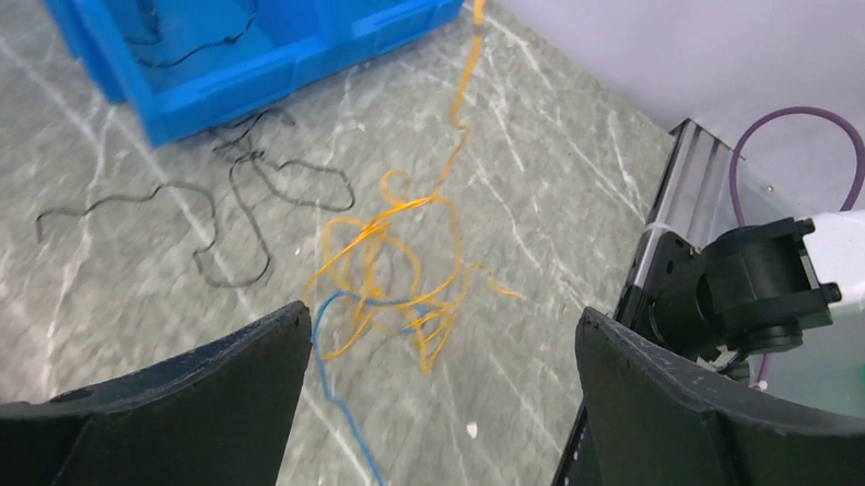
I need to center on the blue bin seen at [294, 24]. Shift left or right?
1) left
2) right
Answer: 1)
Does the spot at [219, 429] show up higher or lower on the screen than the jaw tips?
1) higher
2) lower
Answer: 2)
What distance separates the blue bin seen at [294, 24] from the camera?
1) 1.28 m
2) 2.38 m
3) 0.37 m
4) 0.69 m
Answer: 3)
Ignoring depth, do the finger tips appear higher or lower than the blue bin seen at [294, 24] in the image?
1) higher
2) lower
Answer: 2)
